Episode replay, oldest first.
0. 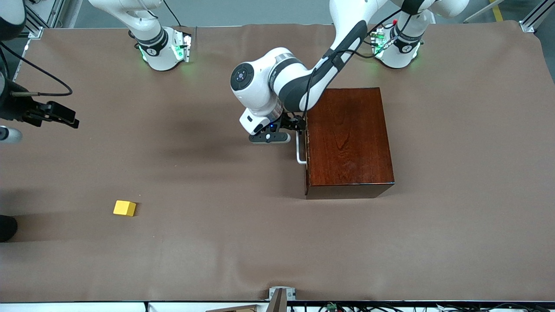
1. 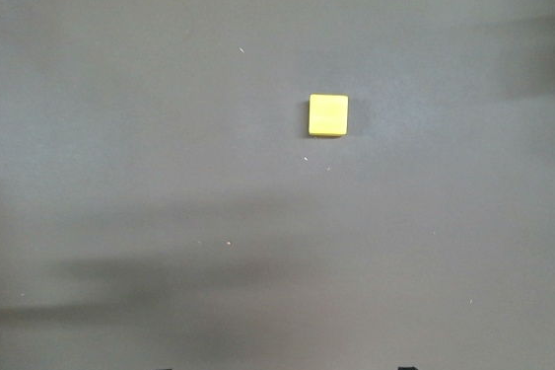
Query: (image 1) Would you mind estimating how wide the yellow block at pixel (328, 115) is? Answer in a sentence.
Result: Side to side, the width of the yellow block at pixel (328, 115) is about 5.0 centimeters.
